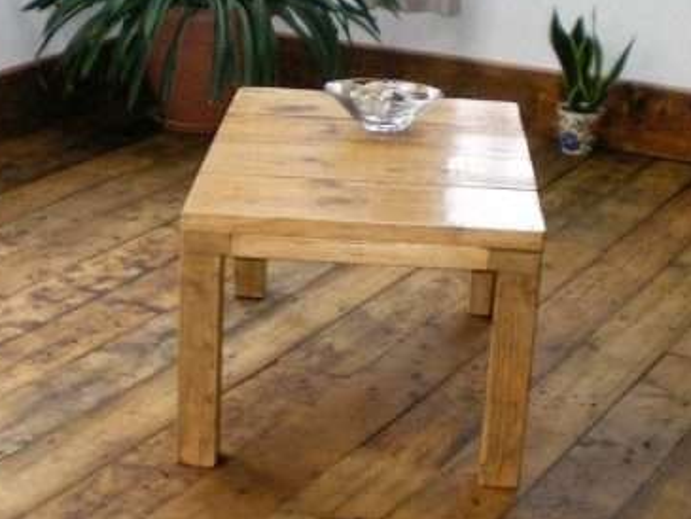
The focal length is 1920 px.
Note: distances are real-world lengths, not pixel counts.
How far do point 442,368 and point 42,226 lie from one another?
1.22m

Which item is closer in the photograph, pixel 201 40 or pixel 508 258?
pixel 508 258

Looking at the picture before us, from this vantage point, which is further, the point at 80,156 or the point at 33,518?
the point at 80,156

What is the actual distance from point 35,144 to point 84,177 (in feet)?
1.10

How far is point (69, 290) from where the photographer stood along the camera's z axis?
418 centimetres

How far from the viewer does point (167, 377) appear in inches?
147

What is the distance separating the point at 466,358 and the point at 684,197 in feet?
4.67

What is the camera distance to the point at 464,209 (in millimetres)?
3337

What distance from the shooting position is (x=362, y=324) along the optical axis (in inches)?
161

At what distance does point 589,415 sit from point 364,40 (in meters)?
2.39

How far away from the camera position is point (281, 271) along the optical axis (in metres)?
4.39

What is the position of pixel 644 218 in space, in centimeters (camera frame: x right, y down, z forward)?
(76, -10, 495)

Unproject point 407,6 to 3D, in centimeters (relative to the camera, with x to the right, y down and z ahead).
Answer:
(18, -73, 555)

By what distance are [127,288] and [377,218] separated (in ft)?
3.60

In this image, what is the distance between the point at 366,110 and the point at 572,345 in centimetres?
69

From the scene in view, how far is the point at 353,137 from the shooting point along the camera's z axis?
12.3 feet

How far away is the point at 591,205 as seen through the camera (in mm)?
5026

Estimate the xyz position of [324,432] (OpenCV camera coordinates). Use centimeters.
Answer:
(-4, 32, 354)

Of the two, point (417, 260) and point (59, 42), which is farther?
point (59, 42)

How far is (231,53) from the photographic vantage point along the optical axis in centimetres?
516

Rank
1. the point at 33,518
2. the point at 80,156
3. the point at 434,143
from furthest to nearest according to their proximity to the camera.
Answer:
1. the point at 80,156
2. the point at 434,143
3. the point at 33,518

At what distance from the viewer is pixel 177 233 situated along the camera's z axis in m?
4.61

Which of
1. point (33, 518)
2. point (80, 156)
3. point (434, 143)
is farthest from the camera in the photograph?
point (80, 156)
